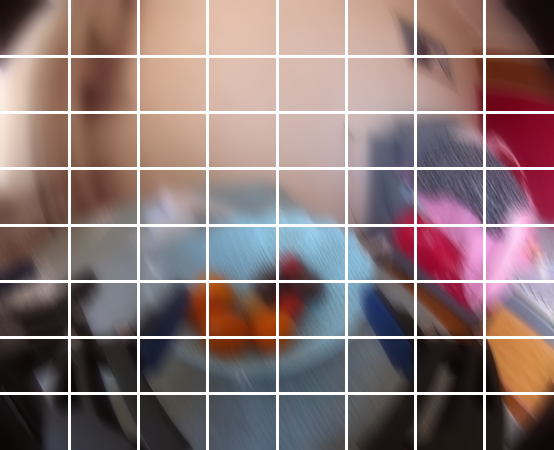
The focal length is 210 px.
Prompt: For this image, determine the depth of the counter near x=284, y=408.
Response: Roughly 4.5 inches.

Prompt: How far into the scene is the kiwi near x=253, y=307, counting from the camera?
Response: Roughly 7.2 inches.

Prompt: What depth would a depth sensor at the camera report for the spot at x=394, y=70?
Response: Roughly 45.9 inches.

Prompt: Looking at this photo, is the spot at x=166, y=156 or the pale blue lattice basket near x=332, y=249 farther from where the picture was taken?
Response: The spot at x=166, y=156.

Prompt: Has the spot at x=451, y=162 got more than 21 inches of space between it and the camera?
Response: Yes.

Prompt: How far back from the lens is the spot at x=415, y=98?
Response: Roughly 51.5 inches.

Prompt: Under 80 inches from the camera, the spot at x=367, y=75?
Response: Yes.

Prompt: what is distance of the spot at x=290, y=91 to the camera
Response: Roughly 42.6 inches.

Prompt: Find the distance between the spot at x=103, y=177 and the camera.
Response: Roughly 34.3 inches.

